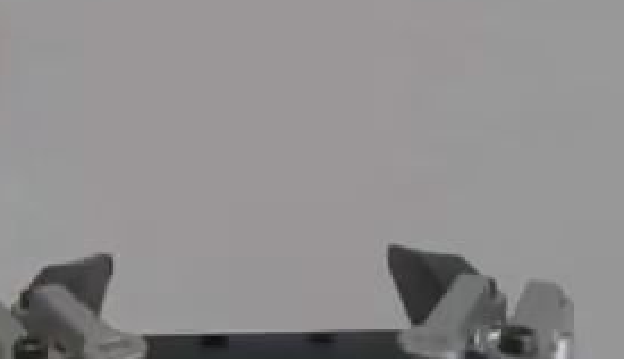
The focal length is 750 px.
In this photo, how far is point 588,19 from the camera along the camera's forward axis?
38.9 cm

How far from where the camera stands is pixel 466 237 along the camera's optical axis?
392 millimetres

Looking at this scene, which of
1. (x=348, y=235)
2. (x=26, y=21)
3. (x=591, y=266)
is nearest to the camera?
(x=591, y=266)

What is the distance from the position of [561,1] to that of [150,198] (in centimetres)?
25.9

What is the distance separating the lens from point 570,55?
0.389 meters

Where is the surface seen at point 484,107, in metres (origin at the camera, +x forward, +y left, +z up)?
(0.405, -0.090, 0.039)

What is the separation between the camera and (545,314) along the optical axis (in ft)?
0.576

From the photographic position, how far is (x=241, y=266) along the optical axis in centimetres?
43.9

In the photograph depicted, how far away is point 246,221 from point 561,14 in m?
0.206

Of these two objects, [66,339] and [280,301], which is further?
[280,301]

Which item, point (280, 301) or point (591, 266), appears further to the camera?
point (280, 301)

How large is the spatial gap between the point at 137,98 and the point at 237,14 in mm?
82

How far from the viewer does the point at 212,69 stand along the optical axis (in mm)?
456

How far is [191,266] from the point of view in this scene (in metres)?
0.445

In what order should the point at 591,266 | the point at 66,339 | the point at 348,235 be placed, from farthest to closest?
the point at 348,235, the point at 591,266, the point at 66,339

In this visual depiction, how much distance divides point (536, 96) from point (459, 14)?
0.066 metres

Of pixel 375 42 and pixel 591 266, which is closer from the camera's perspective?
pixel 591 266

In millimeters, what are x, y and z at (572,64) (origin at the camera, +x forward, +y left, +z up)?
(387, -130, 58)

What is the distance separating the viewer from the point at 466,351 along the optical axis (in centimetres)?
16.7

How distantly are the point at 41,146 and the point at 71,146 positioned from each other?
0.82 inches

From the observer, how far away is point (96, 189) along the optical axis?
464mm

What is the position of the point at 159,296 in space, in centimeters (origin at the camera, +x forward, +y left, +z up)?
(44.6, 9.1, -6.9)

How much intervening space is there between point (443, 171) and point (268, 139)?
4.10 inches
